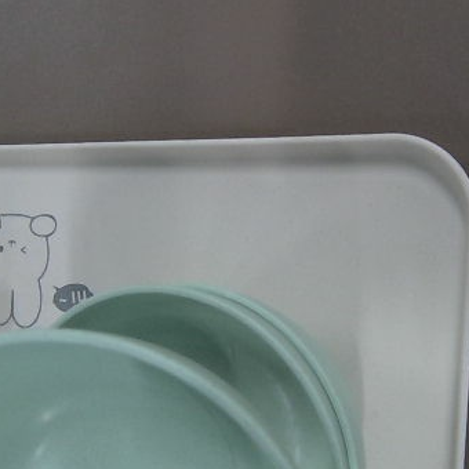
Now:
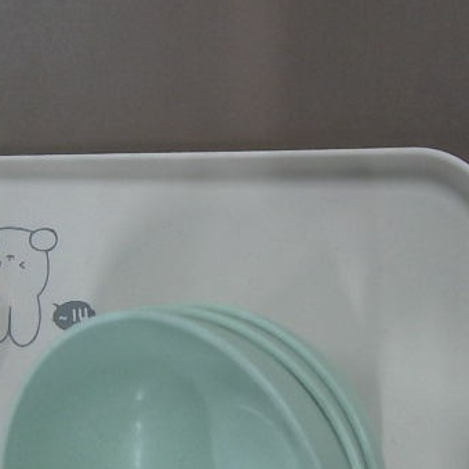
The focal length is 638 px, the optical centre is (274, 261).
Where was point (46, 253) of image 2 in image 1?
[46, 238]
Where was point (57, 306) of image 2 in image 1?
[57, 289]
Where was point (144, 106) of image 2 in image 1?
[137, 96]
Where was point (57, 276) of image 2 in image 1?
[56, 260]
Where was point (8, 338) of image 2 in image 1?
[11, 320]
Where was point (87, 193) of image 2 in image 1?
[84, 180]
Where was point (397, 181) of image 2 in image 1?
[377, 166]
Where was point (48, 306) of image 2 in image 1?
[49, 290]
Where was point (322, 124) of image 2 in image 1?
[306, 112]
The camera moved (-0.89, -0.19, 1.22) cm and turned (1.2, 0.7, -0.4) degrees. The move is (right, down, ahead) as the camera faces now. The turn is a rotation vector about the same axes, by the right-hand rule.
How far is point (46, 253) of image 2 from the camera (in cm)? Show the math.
In image 1: (46, 238)
Lens distortion: small
Without the rotation = (46, 238) rotated by (-1.2, -0.7, 0.4) degrees = (37, 250)
Parallax in x = 37 − 46 = -9 px, too small to triangulate
Estimated depth ≈ 32.8 cm
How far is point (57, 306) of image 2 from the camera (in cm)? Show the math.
In image 1: (57, 289)
Lens distortion: small
Without the rotation = (57, 289) rotated by (-1.2, -0.7, 0.4) degrees = (48, 301)
Parallax in x = 48 − 57 = -9 px, too small to triangulate
Estimated depth ≈ 32.4 cm
